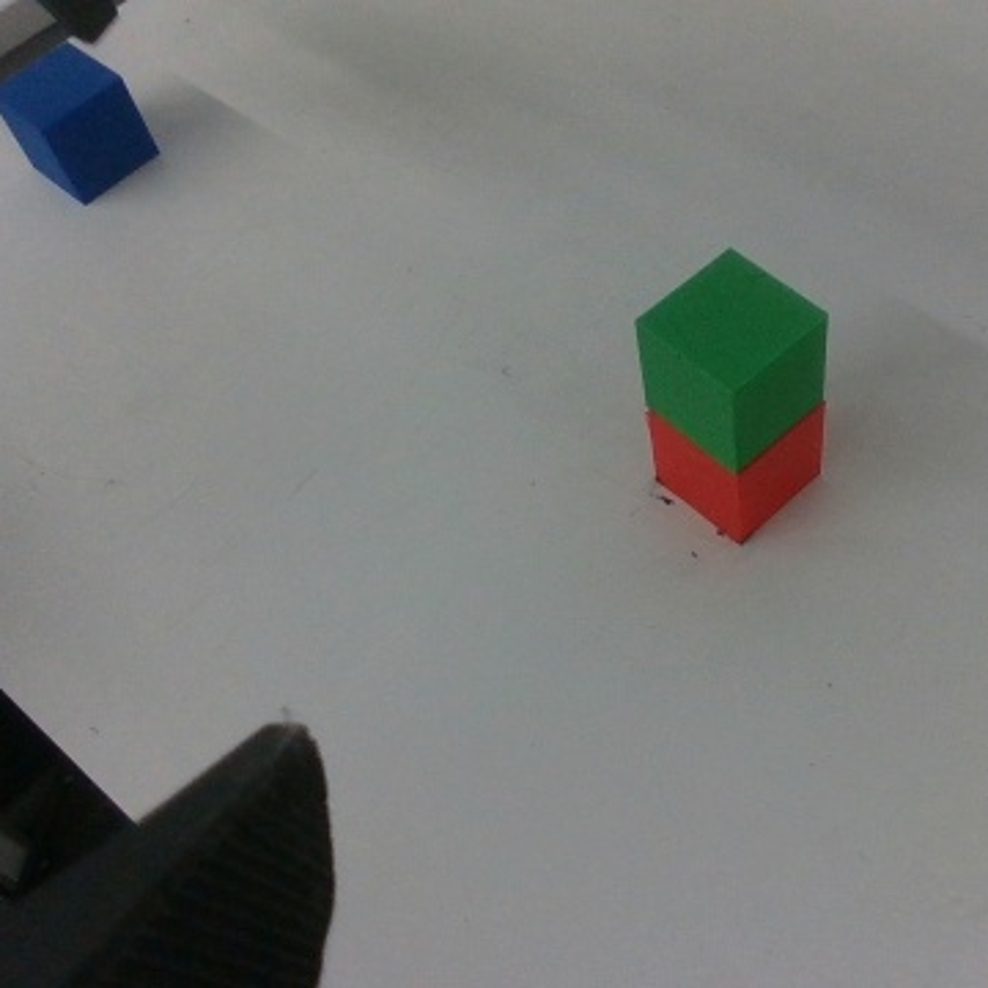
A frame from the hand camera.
Measure the width of the blue cube at (x=69, y=111) from the image.
Around 59 mm
i wonder if the green cube at (x=734, y=333) is wider than 30 mm
True or false?
True
Roughly how far is the blue cube at (x=69, y=111) from the green cube at (x=734, y=333) in the actual scene?
Around 391 mm
